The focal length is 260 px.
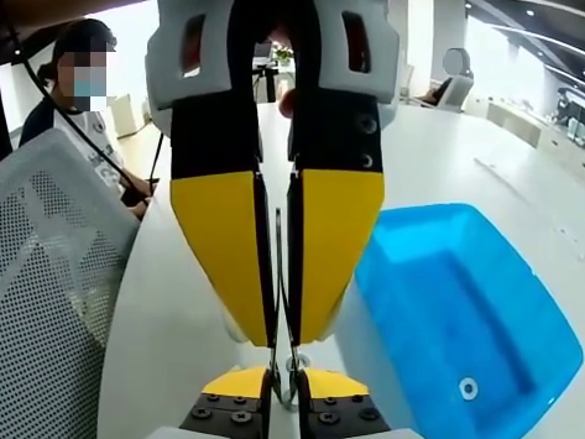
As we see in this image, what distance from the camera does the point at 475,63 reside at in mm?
2753

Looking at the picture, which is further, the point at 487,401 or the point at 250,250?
the point at 487,401

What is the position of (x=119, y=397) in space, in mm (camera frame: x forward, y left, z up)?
(112, 114, -111)

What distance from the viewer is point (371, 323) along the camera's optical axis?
16.3 centimetres

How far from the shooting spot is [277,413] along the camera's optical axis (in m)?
0.116

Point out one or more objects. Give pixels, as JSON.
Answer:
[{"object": "thin metal tweezers", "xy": [282, 278]}]

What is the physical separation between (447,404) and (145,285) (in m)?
0.229

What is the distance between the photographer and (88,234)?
201 mm

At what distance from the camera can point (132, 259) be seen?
0.718 feet

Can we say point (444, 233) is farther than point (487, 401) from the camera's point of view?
Yes

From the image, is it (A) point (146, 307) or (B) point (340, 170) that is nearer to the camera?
(B) point (340, 170)

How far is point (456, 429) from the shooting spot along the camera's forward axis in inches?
2.69

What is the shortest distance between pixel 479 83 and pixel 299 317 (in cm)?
433.9

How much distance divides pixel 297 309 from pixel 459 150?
554 mm

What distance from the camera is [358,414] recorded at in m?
0.062

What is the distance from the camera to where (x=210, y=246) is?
60 mm

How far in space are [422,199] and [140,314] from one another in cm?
31.9

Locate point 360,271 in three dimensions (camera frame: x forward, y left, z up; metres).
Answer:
(0.179, -0.048, -0.036)
